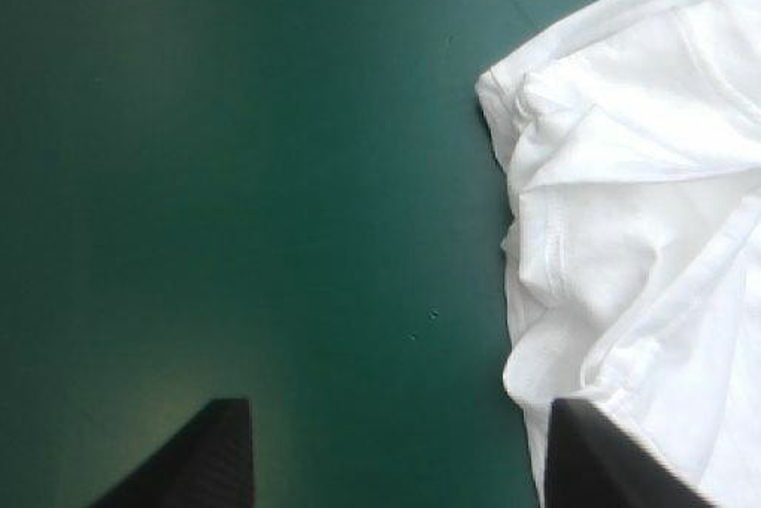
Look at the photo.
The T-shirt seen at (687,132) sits twenty-six centimetres from the gripper's fingertips.
